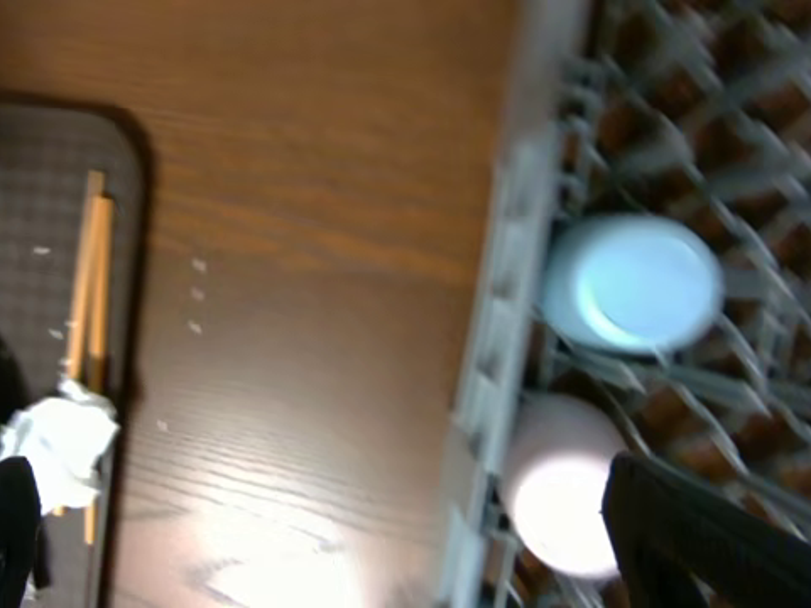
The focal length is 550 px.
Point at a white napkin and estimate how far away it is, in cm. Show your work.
Pixel: (58, 433)
Edges: (30, 407), (99, 483)
Span in the image = sqrt((99 - 30)^2 + (483 - 407)^2) = 103 px
Physical span: about 6.9 cm
Depth = focal length * physical span / span in the image = 550 * 6.9 / 103 = 36.8 cm
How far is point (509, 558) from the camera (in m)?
0.296
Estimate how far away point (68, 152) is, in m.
0.374
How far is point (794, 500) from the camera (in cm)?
30.2
